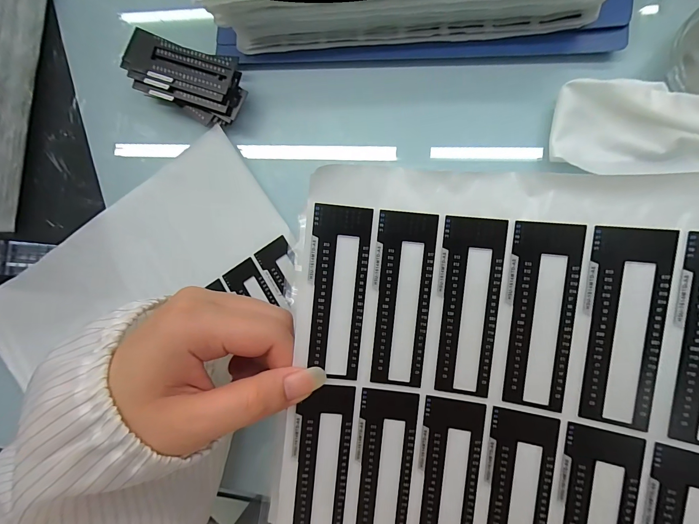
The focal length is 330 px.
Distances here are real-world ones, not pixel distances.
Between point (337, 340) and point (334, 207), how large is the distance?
2.64 inches

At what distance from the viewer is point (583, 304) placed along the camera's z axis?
0.499 ft

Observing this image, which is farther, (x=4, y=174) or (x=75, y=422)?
(x=4, y=174)

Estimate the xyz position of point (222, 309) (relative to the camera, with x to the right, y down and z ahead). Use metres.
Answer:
(-0.061, 0.023, 0.160)

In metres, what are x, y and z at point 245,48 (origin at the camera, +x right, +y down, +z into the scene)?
(-0.086, -0.177, 0.277)

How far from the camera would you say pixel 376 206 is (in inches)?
6.52

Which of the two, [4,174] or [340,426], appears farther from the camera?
[4,174]

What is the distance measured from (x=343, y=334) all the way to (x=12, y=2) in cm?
40.1

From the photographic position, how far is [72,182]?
0.344 metres

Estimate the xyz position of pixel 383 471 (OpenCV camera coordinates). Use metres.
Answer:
(0.017, 0.108, 0.172)

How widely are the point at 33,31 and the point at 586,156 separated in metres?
0.476

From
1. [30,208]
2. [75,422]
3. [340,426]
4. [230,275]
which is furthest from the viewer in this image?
[30,208]

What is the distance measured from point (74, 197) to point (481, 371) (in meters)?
0.412

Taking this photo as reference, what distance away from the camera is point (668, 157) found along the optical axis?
0.740 feet

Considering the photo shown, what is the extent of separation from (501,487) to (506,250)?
0.117 m

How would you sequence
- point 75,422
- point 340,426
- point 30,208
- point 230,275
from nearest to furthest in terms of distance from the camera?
point 75,422 < point 340,426 < point 230,275 < point 30,208

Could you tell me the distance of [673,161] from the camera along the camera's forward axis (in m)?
0.226

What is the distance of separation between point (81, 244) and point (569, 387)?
37.6 centimetres

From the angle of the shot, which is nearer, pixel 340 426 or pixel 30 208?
pixel 340 426

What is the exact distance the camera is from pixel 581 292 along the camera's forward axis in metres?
0.152

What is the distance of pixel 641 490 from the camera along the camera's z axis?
5.76 inches

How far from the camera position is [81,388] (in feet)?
0.469

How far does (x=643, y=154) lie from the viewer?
23.1 cm
